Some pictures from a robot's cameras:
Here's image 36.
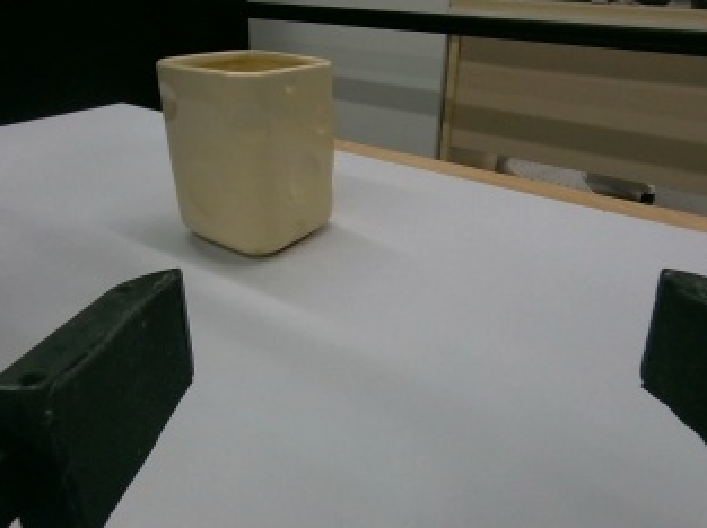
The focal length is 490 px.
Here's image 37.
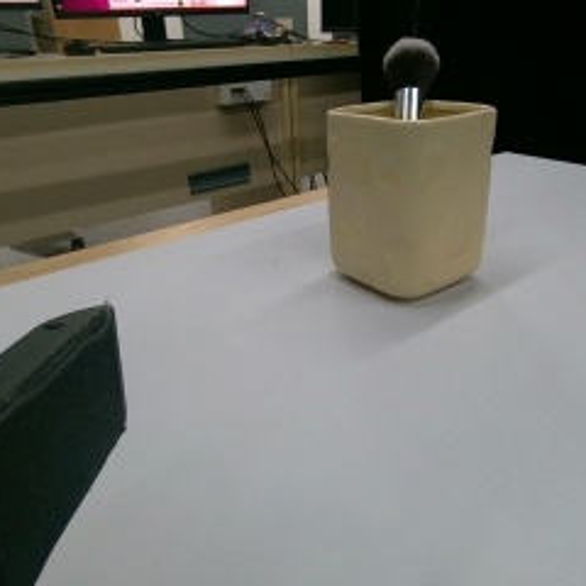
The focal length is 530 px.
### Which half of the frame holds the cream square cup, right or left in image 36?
Left

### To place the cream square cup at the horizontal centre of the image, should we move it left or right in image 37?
Left

